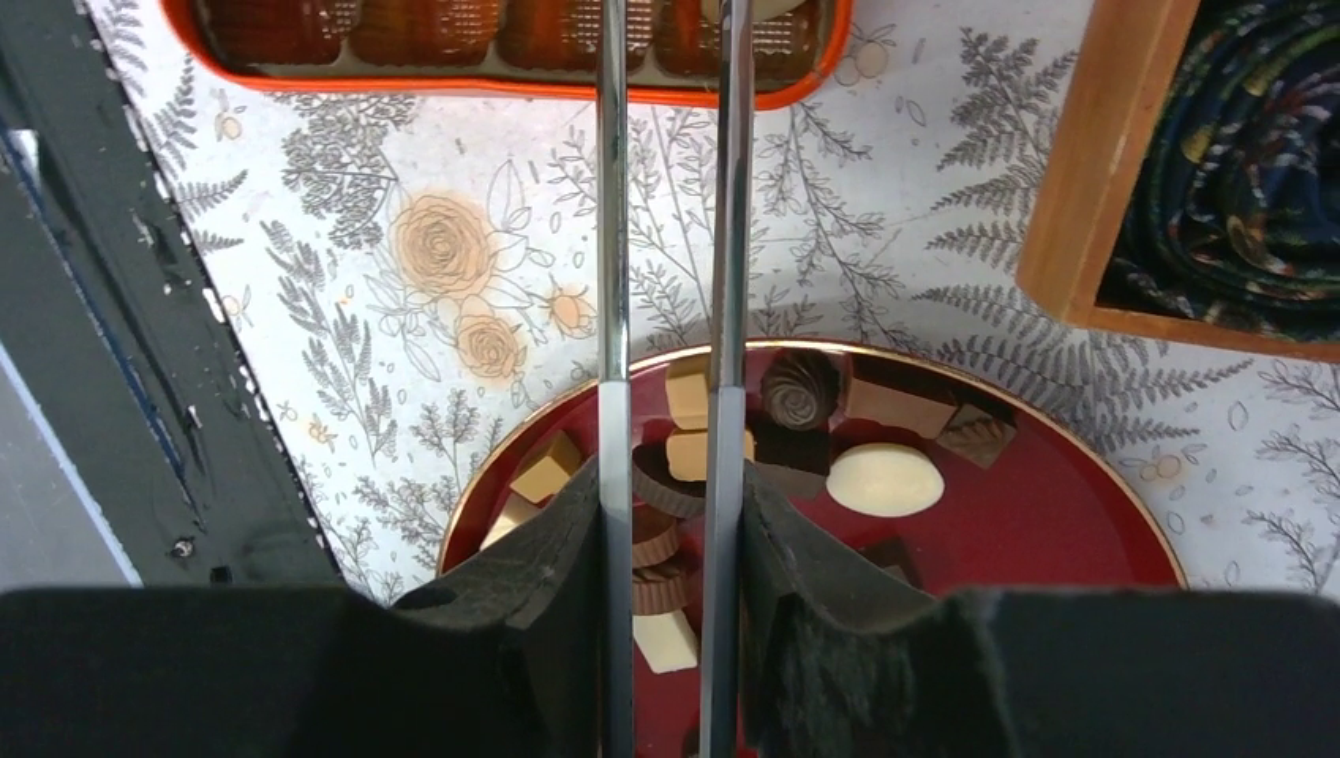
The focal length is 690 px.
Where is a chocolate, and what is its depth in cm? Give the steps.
Location: (797, 387)
Edge pixels: (760, 390), (838, 390)
Span in the image = 838 - 760 = 78 px
Physical span ≈ 2.7 cm
Distance from the camera = focal length · physical span / span in the image = 690 · 2.7 / 78 = 23.9 cm
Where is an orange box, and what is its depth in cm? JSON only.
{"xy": [282, 46], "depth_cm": 20.1}
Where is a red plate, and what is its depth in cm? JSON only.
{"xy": [1040, 520], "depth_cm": 25.5}
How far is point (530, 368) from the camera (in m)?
0.272
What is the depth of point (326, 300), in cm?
27.6
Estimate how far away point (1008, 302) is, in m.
0.231
